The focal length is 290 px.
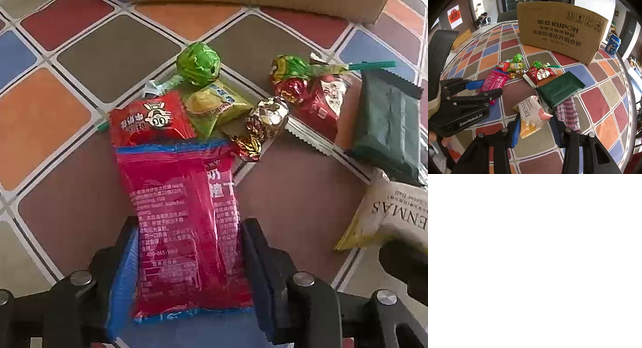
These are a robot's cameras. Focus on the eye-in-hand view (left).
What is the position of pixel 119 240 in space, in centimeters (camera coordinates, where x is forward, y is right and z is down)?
(9.7, -3.4, 2.4)

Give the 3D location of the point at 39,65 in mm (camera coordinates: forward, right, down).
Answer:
(161, -120, -74)

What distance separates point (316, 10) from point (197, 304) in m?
0.23

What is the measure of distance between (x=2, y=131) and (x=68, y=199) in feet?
0.22

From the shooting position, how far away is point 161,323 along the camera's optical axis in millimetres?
109

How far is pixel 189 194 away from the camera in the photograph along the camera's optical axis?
0.12 meters

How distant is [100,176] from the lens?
134 mm

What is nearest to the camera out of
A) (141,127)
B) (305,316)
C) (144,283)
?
(305,316)

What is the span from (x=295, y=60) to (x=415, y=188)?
96 mm

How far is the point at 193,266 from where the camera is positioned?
0.11 meters

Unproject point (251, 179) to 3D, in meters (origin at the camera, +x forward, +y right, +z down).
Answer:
(0.141, 0.019, 0.003)

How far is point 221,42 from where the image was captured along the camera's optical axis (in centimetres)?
18.2

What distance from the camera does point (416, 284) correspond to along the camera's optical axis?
0.09 meters

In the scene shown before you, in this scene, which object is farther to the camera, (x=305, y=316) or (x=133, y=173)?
(x=133, y=173)

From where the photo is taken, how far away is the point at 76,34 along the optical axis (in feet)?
0.58

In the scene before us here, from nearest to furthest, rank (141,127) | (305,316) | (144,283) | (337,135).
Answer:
(305,316) → (144,283) → (141,127) → (337,135)

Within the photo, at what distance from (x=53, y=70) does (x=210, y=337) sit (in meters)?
0.18

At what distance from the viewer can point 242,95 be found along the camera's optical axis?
0.16 meters

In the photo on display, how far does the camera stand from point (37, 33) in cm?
17.6

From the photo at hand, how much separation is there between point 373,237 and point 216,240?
74 millimetres

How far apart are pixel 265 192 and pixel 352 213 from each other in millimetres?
50

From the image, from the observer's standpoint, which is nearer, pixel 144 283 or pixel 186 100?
pixel 144 283

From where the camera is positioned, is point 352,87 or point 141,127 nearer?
point 141,127
